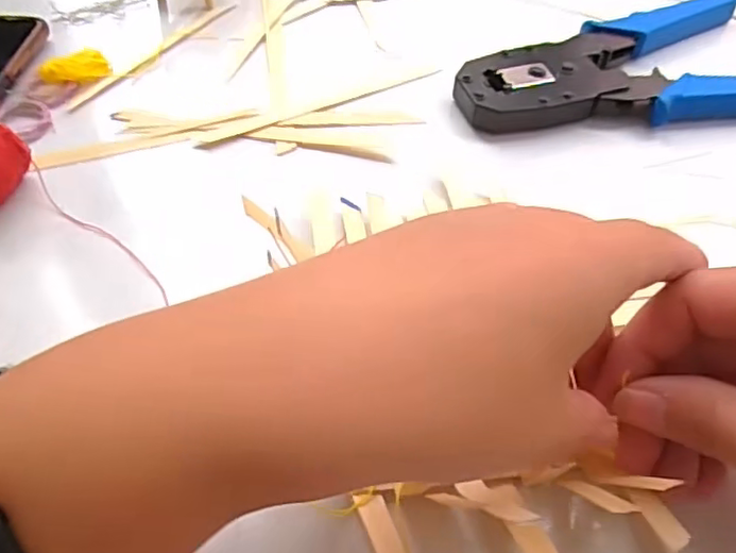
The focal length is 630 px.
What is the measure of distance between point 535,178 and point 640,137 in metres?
0.069

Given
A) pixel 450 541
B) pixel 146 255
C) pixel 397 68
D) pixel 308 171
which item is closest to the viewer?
pixel 450 541

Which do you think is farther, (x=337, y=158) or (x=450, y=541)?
(x=337, y=158)

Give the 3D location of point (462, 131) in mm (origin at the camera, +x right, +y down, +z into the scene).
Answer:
(48, -75, 338)

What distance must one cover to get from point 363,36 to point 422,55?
4.1 centimetres

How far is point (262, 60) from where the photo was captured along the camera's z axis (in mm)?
369

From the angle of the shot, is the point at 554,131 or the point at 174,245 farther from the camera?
the point at 554,131

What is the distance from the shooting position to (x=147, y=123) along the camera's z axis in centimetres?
32.6

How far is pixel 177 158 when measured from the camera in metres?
0.311

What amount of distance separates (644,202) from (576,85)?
0.236 ft

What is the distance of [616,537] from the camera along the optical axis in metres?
0.207

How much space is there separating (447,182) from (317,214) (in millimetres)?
68

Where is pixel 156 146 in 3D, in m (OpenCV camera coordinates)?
(-0.107, -0.065, 0.316)

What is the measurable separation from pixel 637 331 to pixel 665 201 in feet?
0.434

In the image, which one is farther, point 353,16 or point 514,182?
point 353,16

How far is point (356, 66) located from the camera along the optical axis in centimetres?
36.9

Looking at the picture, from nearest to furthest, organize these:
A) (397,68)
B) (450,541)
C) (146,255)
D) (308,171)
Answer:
(450,541) < (146,255) < (308,171) < (397,68)

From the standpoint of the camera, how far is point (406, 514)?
210 mm

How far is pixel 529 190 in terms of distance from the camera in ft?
1.005

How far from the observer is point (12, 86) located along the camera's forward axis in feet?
1.122

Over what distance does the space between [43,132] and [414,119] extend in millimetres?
195

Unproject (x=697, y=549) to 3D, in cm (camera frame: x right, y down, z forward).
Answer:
(10.4, 8.7, 20.5)

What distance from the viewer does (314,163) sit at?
315 mm
